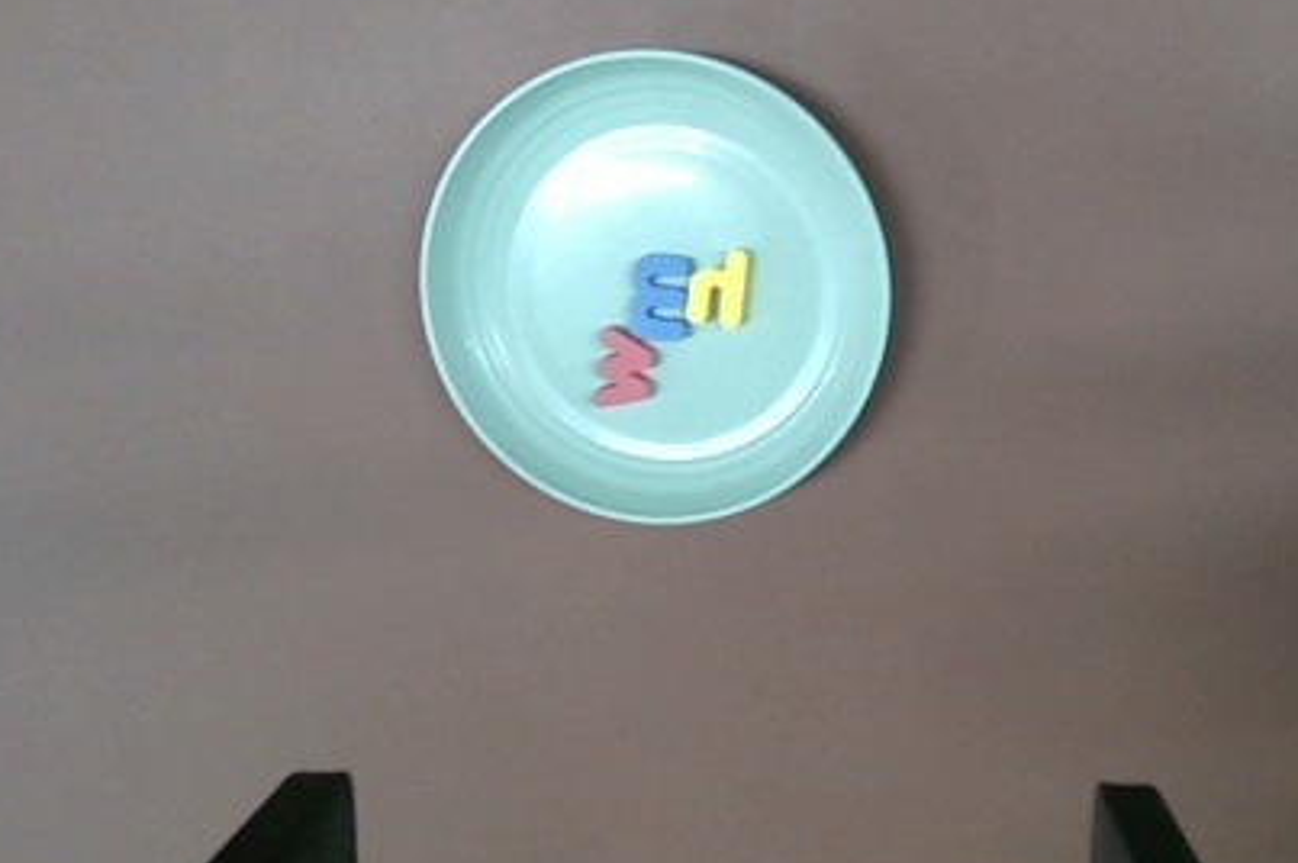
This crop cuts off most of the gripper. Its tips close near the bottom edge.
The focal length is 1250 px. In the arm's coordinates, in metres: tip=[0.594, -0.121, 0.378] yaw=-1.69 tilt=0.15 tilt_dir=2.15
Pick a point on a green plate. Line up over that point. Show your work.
Green plate: at (655, 256)
Where the gripper would land: (882, 364)
Gap right in the image ≈ -0.098 m
Gap up in the image ≈ 0.044 m
Image right, in the arm's axes = (cos(yaw), sin(yaw)) = (cos(-1.69), sin(-1.69)) = (-0.119, -0.993)
Image up, in the arm's axes = (-sin(yaw), cos(yaw)) = (0.993, -0.119)
Move = gap right * image right + gap up * image up = -0.098 * (-0.119, -0.993) + 0.044 * (0.993, -0.119) = (0.055, 0.092) m
Goal = tip + move = (0.594, -0.121) + (0.055, 0.092) = (0.649, -0.029) m
Distance to move = sqrt(0.055^2 + 0.092^2) = 0.107 m
Lined up before moving (within 0.02 m)? 0.107 >= 0.02, so no
